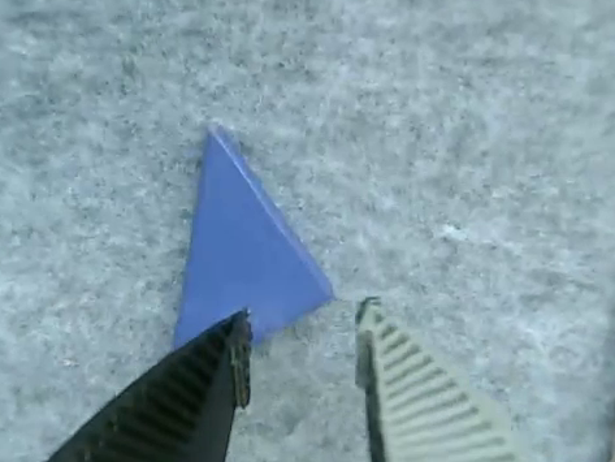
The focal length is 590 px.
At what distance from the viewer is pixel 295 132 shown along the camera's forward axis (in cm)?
12.8

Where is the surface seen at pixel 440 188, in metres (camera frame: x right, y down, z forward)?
(0.029, -0.010, 0.133)

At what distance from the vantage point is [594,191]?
0.13 m

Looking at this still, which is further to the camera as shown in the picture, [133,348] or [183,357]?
[133,348]

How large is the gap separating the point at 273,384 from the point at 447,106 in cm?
7.8

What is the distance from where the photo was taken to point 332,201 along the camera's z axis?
0.13m

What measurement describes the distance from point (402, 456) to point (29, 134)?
3.98 inches

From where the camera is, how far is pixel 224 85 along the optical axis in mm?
125

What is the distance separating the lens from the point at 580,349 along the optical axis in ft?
0.48

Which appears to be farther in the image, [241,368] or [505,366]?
[505,366]

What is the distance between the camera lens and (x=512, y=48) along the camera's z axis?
0.405 feet

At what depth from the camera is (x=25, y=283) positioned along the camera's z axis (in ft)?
0.45

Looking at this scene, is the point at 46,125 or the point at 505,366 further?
the point at 505,366

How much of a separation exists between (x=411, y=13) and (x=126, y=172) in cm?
6.9

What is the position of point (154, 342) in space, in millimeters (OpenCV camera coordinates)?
(-38, 28, 143)

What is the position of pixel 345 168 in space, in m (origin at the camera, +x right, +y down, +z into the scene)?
(0.008, -0.014, 0.131)

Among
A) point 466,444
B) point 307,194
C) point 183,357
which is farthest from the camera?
point 307,194

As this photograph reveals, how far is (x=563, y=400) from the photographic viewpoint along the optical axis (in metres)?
0.15

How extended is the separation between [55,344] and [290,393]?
6.0 cm

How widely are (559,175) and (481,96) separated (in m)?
0.03

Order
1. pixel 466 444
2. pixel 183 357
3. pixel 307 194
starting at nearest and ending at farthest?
pixel 466 444
pixel 183 357
pixel 307 194

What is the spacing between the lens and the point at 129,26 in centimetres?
12.1

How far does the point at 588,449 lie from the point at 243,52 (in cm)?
13.1
